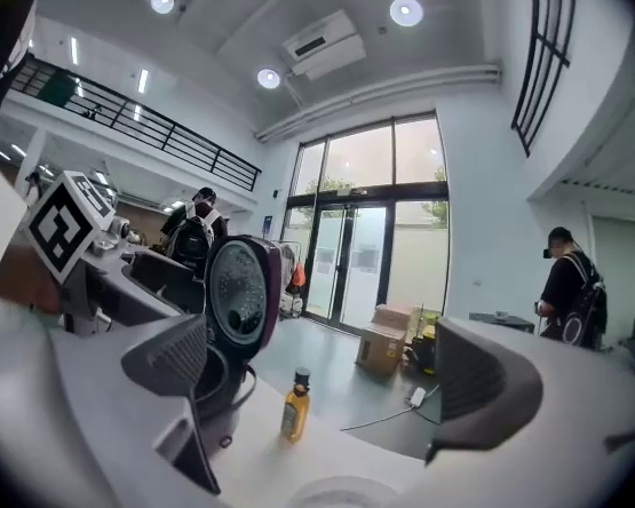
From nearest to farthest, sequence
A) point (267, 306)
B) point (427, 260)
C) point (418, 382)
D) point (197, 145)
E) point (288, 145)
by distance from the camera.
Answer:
point (267, 306) < point (418, 382) < point (427, 260) < point (197, 145) < point (288, 145)

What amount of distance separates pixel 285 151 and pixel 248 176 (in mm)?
1278

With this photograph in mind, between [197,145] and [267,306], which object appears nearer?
[267,306]

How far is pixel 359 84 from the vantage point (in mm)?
2714

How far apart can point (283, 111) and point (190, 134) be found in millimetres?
2803

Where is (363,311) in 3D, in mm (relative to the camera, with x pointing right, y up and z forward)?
(789, -1008, 2902)

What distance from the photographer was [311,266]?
3.612 meters

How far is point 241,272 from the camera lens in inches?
14.36

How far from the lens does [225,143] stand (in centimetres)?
368.7

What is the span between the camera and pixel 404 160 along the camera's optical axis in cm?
272.6

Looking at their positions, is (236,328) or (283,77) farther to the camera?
(283,77)

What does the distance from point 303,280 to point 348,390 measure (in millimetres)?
2073

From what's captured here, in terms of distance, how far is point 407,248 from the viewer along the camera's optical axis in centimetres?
261.0

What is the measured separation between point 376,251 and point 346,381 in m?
2.024

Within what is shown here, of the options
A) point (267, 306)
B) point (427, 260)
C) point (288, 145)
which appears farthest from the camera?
point (288, 145)

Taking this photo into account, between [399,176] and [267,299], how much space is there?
3.273m

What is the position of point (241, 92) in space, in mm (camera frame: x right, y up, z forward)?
(-2127, 4484, 3366)

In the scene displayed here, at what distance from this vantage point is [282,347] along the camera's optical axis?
2235mm

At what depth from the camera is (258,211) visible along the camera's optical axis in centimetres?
442.0

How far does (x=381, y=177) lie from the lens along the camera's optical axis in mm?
2962

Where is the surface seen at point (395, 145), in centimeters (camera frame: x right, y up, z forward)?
(155.0, 209.3, 283.5)

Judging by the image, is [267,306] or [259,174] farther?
[259,174]

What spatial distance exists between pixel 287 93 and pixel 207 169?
2993 mm
